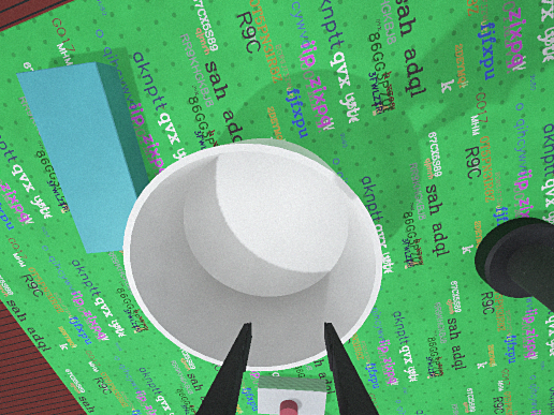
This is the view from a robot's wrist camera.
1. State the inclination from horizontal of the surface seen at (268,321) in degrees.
87
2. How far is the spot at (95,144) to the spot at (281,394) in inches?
14.5
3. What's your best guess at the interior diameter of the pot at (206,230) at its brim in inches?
7.4
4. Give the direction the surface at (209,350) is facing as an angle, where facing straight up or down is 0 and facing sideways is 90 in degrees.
87
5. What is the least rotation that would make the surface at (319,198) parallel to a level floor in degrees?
0
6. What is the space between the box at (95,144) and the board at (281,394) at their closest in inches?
9.2
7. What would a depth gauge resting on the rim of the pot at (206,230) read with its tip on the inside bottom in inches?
3.5
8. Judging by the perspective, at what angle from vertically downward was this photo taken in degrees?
20
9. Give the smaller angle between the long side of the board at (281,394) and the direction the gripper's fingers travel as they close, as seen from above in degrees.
2
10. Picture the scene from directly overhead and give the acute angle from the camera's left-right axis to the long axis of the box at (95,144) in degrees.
82
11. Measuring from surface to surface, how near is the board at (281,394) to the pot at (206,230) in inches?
5.2
